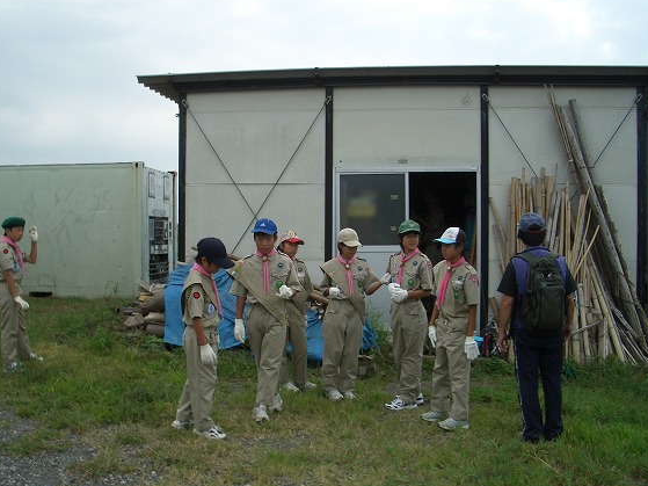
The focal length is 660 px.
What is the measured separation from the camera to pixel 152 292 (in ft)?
33.0

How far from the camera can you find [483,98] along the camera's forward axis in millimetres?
9351

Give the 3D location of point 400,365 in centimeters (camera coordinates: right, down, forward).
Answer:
(79, 127, 687)

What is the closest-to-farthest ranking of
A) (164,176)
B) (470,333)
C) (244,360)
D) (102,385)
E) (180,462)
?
(180,462)
(470,333)
(102,385)
(244,360)
(164,176)

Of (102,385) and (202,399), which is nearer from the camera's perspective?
(202,399)

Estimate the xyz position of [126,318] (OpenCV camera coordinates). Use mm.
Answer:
(-3014, 1152, 10066)

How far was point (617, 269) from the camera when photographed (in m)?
8.84

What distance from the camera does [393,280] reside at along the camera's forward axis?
696 cm

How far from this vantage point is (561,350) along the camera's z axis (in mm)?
5342

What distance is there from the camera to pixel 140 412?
603 centimetres

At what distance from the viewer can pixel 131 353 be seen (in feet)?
27.4

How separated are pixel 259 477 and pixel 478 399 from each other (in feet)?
10.2

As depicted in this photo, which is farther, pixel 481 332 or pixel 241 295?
pixel 481 332

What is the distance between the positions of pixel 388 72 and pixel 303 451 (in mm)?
5804

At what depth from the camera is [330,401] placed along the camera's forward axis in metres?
6.62

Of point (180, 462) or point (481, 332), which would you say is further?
point (481, 332)

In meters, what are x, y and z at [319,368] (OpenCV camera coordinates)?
(-0.06, 1.58, 8.39)

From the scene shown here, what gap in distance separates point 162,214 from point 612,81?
913 centimetres

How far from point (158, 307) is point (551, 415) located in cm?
588

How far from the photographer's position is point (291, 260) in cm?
672

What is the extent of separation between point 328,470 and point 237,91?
630cm

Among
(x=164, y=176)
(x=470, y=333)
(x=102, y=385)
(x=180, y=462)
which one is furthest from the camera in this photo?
(x=164, y=176)

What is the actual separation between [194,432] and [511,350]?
4.75 m
